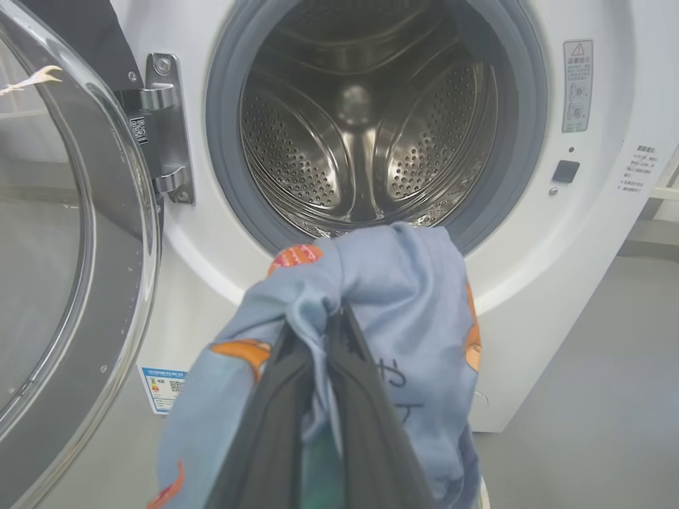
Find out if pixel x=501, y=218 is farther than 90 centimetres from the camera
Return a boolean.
false

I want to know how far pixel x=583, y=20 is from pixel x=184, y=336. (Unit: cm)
Looks like 53.0 centimetres.

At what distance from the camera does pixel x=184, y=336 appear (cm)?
Roughly 44.0 centimetres.

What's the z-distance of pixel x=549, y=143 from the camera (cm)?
Maybe 34.2 centimetres.

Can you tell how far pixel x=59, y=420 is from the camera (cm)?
18.7 centimetres.

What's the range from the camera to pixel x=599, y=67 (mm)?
Close to 302 millimetres.

